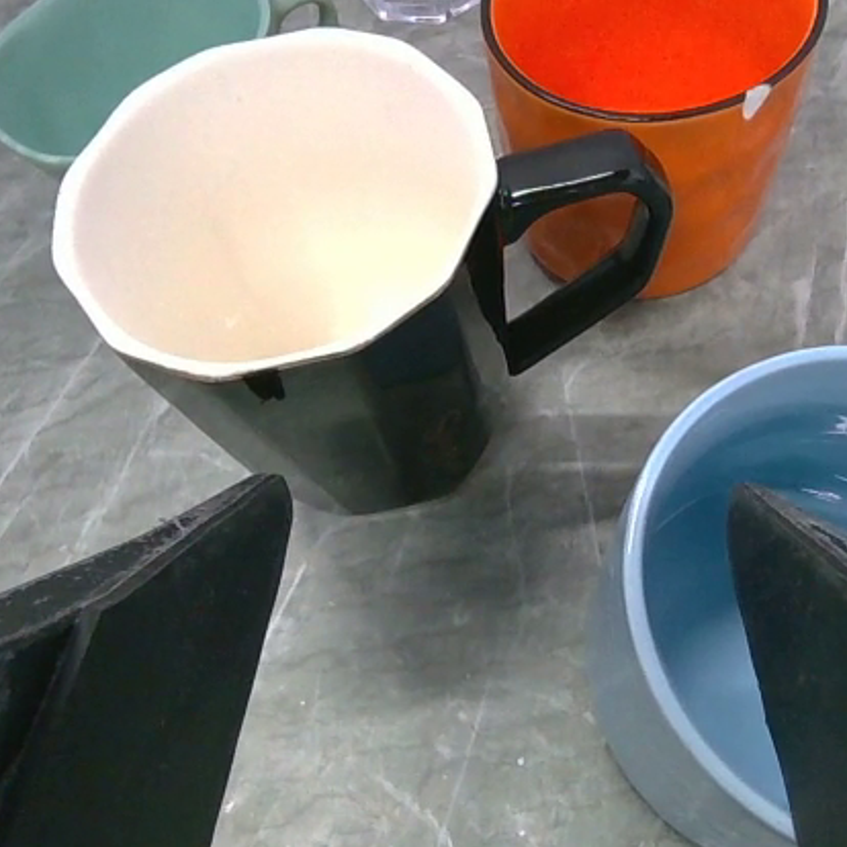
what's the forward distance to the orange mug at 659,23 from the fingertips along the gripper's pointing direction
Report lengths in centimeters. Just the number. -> 17.0
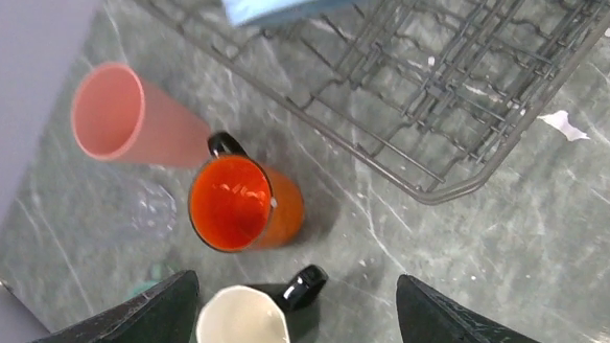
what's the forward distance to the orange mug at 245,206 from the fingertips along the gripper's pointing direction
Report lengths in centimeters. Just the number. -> 22.4
